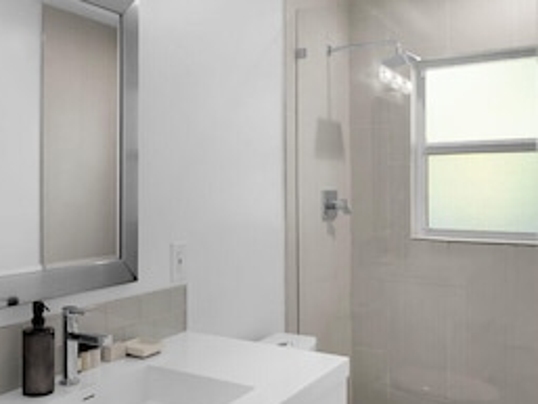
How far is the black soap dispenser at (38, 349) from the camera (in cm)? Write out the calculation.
Edges: (38, 300), (38, 397)
True span ~ 21.8 cm
Span in pixels = 397 - 300 = 97 px
Focal length ~ 640 px
Depth = focal length * true span / span in pixels = 640 * 21.8 / 97 = 143.8 cm
